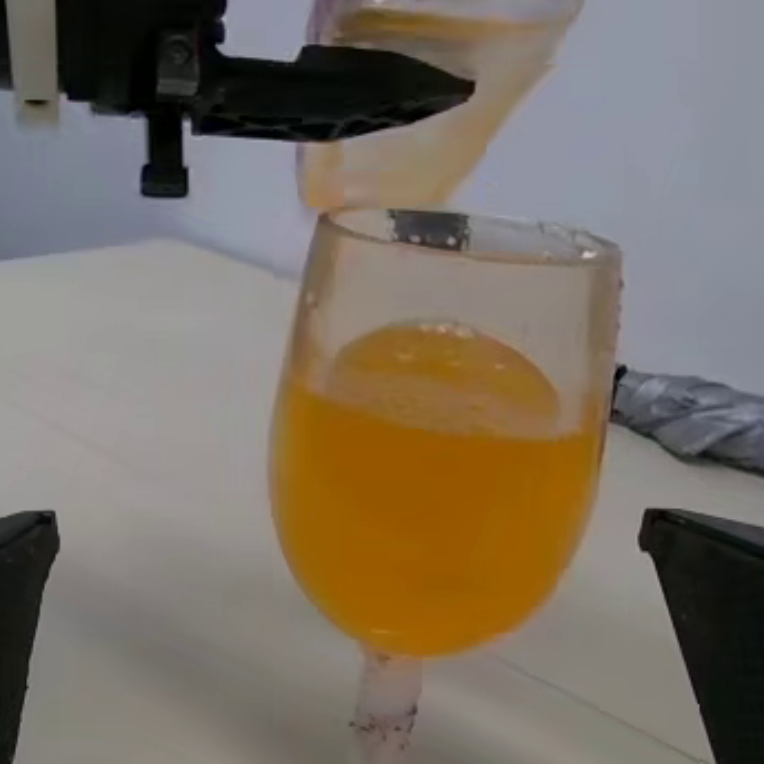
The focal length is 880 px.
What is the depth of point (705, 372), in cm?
62.5
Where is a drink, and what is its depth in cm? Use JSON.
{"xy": [434, 478], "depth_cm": 16.9}
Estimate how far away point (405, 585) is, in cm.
17.8
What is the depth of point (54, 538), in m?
0.10
